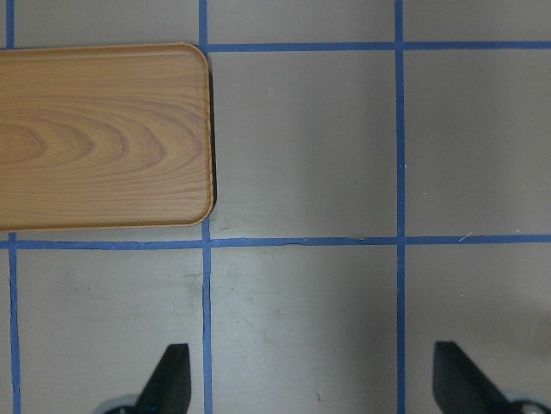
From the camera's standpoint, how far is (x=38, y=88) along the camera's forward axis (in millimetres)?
493

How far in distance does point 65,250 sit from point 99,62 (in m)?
0.237

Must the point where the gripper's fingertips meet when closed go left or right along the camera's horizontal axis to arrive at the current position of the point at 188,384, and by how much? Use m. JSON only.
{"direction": "left", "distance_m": 0.045}

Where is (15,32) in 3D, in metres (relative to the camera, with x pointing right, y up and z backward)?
(-0.327, 0.220, -0.495)

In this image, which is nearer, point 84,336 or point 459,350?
point 459,350

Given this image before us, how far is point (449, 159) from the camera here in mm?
496

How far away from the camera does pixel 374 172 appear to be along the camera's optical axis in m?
0.496

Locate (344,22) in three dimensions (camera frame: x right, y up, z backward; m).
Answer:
(0.083, 0.229, -0.493)

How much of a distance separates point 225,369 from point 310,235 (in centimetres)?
19.9

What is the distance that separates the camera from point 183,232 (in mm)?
498

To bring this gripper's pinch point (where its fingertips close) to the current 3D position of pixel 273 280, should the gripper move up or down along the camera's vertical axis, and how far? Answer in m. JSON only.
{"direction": "down", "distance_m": 0.033}

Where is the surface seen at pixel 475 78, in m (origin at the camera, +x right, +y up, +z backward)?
(0.245, 0.161, -0.494)

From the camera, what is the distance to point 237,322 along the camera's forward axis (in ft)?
1.641

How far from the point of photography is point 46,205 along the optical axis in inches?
19.53

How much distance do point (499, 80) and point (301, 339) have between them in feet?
1.329

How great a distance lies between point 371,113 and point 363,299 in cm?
23.2

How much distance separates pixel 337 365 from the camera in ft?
1.644

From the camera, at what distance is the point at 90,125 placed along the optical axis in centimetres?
49.4

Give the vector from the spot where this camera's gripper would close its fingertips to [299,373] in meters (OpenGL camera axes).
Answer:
(0.014, -0.150, -0.341)

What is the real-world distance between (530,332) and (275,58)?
46.8 cm

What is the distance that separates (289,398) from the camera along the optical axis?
502 millimetres

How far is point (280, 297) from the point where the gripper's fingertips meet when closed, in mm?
344

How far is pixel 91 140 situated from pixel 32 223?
0.128 meters

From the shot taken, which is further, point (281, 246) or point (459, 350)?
point (281, 246)
